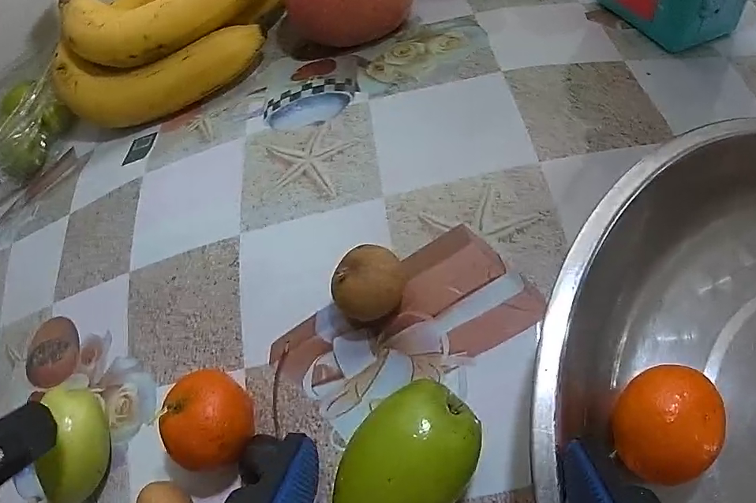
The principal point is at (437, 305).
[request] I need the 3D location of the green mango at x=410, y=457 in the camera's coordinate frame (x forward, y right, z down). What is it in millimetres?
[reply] (129, -7, 38)
